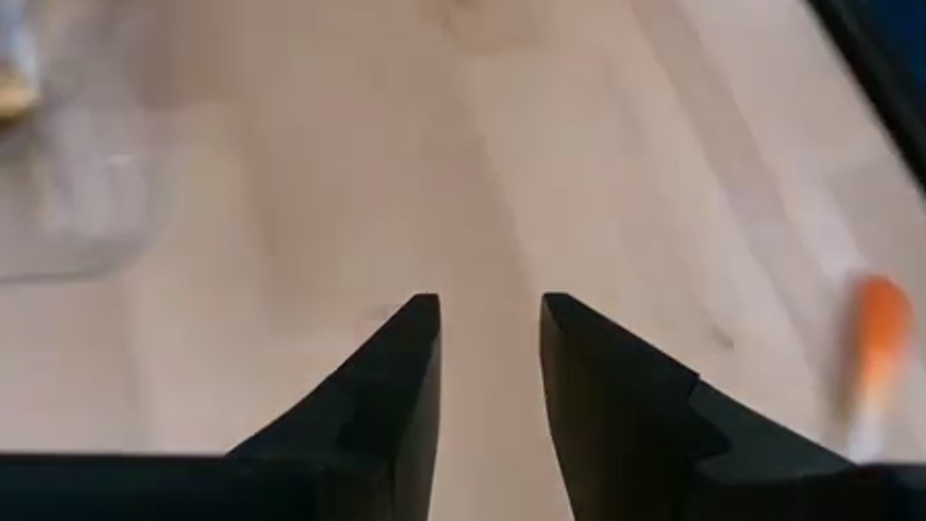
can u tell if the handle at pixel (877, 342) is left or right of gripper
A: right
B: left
A

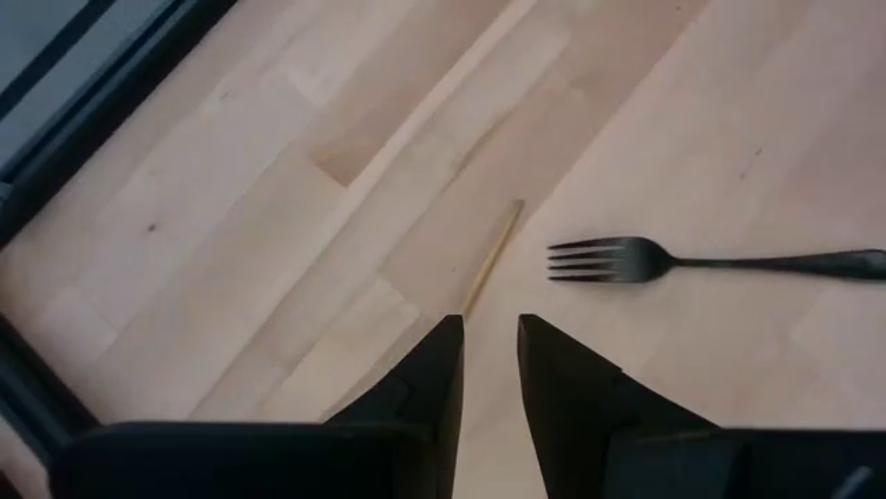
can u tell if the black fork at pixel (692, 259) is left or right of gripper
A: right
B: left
A

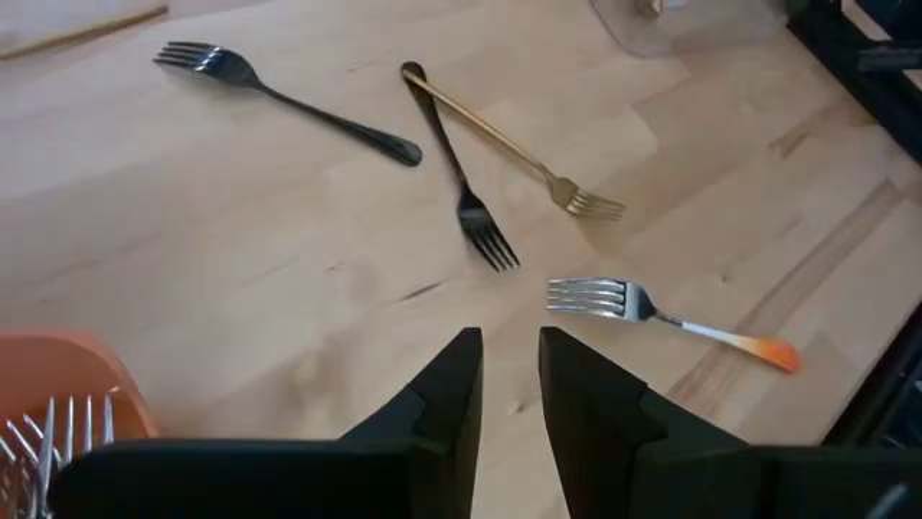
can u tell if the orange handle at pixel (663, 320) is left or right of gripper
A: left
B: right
B

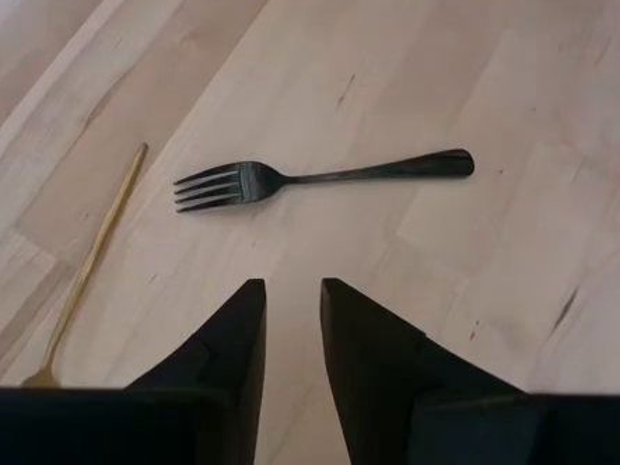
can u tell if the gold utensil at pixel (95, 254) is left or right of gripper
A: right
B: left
B

